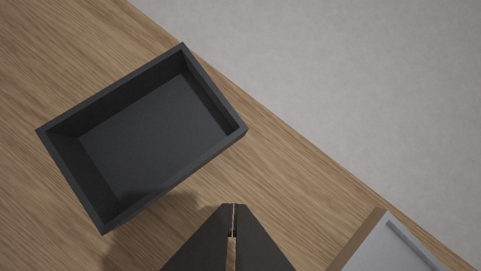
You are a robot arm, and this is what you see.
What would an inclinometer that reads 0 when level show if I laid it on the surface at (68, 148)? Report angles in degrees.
90°
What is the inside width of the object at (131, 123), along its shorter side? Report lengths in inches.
3.5 in
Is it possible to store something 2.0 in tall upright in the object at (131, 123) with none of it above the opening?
no
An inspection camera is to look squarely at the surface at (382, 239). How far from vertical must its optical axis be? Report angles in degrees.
0°
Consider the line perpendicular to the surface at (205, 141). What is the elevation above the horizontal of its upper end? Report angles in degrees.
90°
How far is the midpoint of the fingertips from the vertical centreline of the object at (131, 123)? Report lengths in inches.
3.7 in
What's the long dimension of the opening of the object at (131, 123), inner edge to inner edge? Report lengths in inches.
5.1 in
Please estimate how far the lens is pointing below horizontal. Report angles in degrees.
80°
